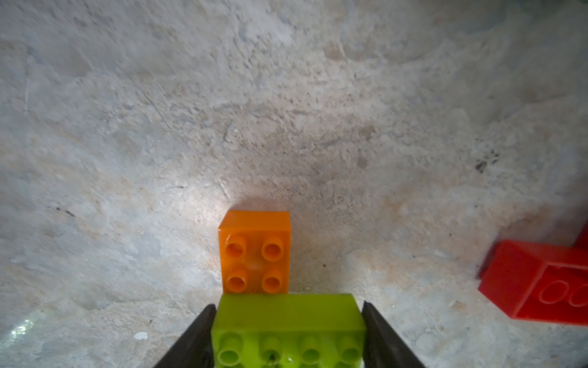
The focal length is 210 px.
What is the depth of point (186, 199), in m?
0.103
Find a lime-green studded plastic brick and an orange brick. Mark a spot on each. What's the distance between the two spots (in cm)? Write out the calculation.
Lime-green studded plastic brick: at (284, 330), depth: about 7.5 cm
Orange brick: at (254, 234), depth: about 8.5 cm
Offset in the image plane: about 3.3 cm
Depth offset = 8.5 - 7.5 = 1.0 cm
Straight-line distance = sqrt(offset in the image plane^2 + depth offset^2) = sqrt(3.3^2 + 1.0^2) = 3.4 cm
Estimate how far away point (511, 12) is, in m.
0.083
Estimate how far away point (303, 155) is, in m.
0.099
